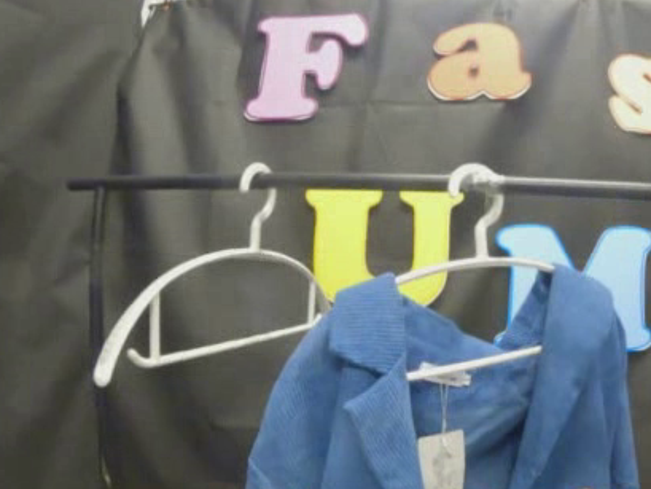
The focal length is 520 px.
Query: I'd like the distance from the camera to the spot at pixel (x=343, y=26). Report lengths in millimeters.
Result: 1196 mm
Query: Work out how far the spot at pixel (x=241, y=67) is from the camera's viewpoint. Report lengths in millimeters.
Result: 1259 mm
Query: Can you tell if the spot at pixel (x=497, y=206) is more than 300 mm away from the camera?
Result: Yes
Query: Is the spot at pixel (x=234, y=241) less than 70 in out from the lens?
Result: Yes
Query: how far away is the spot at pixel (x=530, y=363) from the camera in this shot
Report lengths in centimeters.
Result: 47.3 cm
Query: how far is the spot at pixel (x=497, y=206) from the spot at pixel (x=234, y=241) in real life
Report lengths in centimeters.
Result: 77.1 cm
